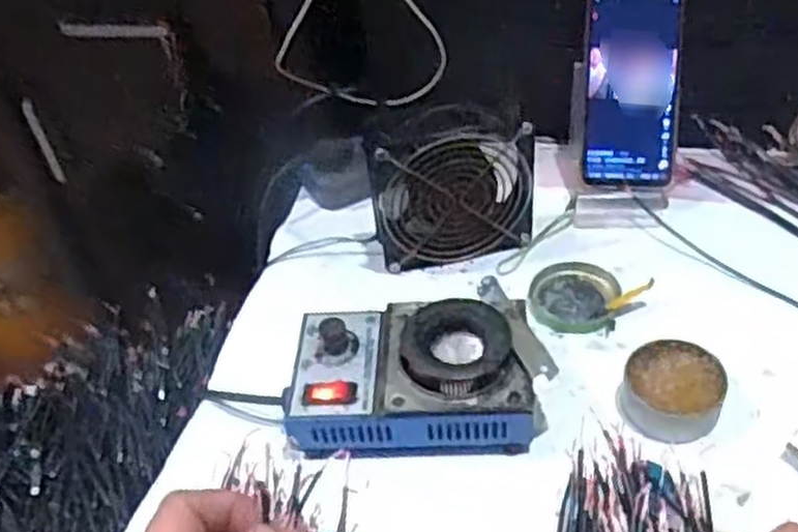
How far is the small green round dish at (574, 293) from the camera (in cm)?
62.1
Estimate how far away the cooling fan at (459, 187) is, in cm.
62.7
